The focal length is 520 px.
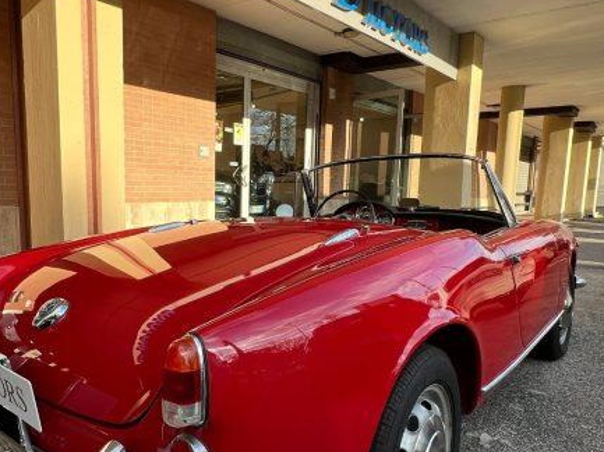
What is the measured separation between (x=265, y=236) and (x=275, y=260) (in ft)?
1.37

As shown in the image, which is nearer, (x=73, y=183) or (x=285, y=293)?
(x=285, y=293)

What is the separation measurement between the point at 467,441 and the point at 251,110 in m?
7.03

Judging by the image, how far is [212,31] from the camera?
24.4 ft

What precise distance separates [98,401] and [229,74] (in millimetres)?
7472

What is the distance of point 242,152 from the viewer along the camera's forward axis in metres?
8.67

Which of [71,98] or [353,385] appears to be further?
[71,98]

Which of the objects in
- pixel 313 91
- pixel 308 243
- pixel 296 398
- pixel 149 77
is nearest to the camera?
pixel 296 398

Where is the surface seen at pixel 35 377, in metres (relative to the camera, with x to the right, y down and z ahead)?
(-0.77, 0.44, 1.43)

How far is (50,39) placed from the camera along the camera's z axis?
404 cm

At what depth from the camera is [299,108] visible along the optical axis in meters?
9.87

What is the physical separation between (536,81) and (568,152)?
6628mm

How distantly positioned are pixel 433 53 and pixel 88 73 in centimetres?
558

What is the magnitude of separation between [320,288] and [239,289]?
0.24 meters

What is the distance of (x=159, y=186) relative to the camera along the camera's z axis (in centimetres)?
693

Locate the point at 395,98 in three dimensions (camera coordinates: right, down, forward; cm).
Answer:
(206, -286, 1228)

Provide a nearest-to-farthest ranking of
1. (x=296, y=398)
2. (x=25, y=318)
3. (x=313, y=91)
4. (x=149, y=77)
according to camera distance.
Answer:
1. (x=296, y=398)
2. (x=25, y=318)
3. (x=149, y=77)
4. (x=313, y=91)

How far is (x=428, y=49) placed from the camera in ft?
26.6

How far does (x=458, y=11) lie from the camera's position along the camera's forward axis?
786 cm

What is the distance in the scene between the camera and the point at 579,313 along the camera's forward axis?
527cm

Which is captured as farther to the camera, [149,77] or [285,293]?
[149,77]

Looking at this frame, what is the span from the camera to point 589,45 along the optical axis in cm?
941

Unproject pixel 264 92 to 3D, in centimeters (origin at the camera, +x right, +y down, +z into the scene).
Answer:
(-65, -223, 892)
